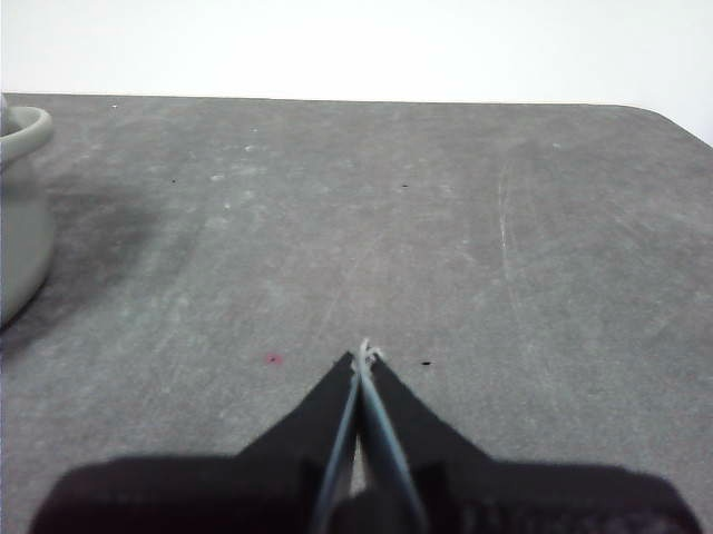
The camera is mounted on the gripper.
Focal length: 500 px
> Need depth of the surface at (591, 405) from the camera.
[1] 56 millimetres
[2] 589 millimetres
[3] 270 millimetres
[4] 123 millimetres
3
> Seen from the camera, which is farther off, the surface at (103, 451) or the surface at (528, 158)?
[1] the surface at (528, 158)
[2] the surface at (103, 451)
1
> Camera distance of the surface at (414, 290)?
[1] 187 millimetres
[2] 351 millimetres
2
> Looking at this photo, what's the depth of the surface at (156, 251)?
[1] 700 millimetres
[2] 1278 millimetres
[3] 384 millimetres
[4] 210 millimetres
3
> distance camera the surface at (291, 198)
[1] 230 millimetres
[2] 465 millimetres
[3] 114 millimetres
2
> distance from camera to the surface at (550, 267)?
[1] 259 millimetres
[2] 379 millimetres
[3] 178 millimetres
2
